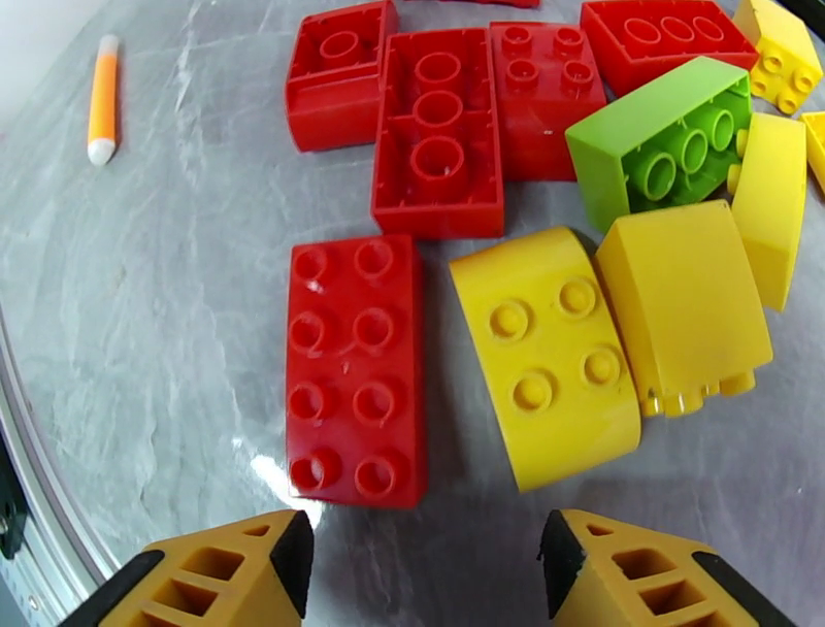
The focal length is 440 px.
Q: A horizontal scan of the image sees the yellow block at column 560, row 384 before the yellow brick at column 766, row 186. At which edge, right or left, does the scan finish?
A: Right
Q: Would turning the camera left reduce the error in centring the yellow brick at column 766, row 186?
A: No
